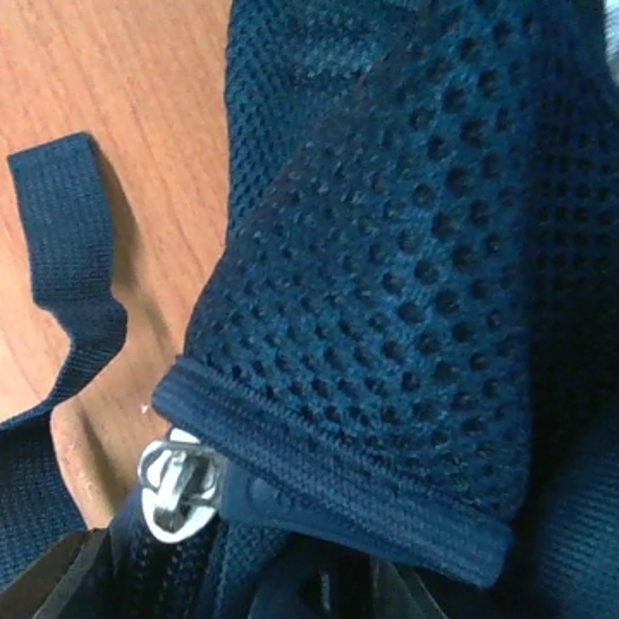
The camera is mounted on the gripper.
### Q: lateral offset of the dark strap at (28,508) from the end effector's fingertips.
Compared with the fingertips, the dark strap at (28,508) sits off to the side by 0.05 metres left.

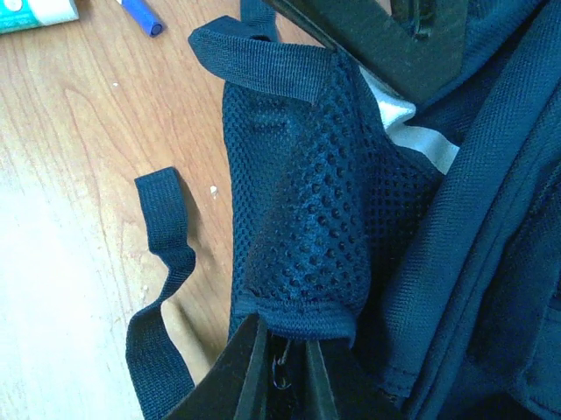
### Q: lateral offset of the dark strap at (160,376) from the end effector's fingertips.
Compared with the fingertips, the dark strap at (160,376) sits off to the side by 0.06 metres left.

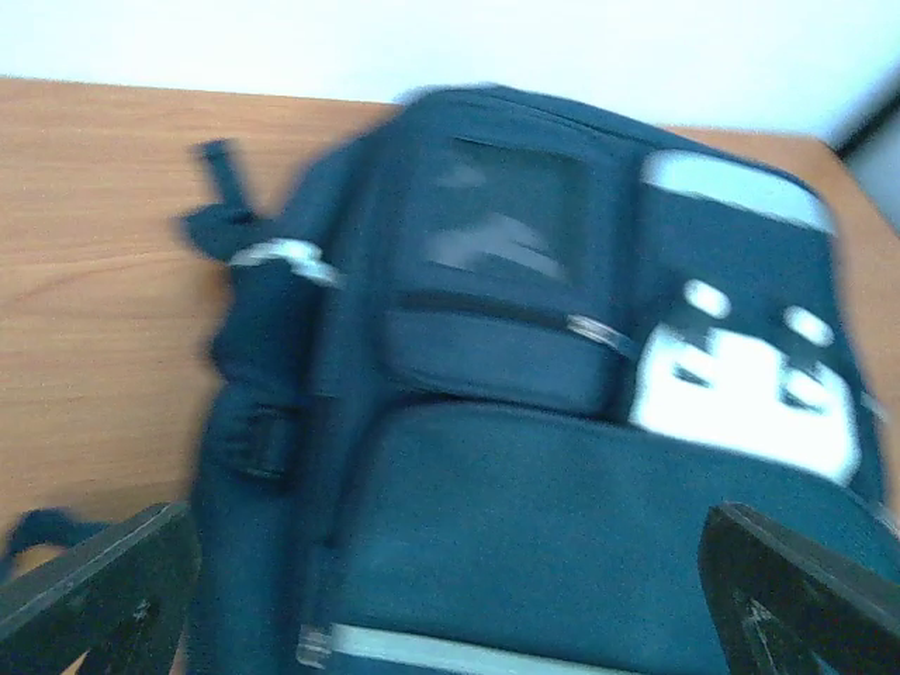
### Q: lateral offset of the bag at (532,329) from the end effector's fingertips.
Compared with the fingertips, the bag at (532,329) sits off to the side by 0.04 metres right.

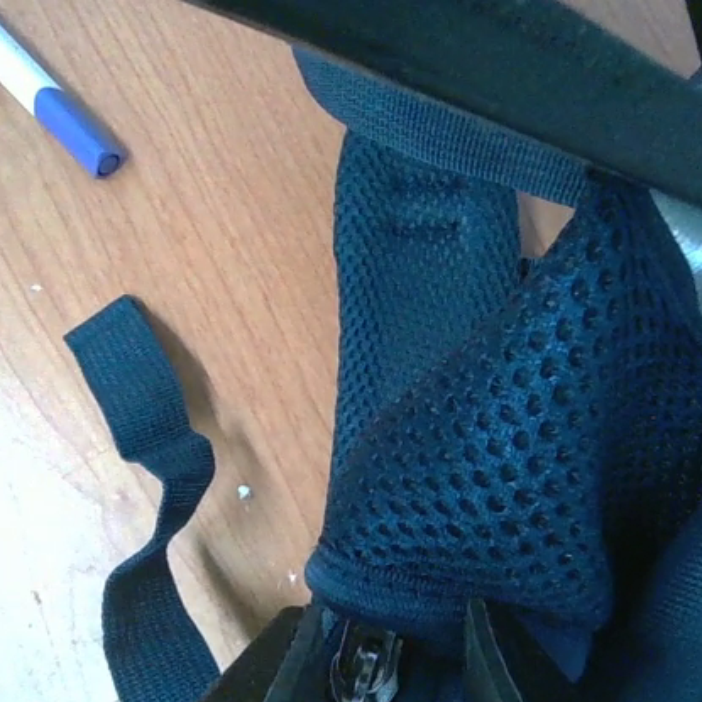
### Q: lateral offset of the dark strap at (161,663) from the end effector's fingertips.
Compared with the fingertips, the dark strap at (161,663) sits off to the side by 0.06 metres left.

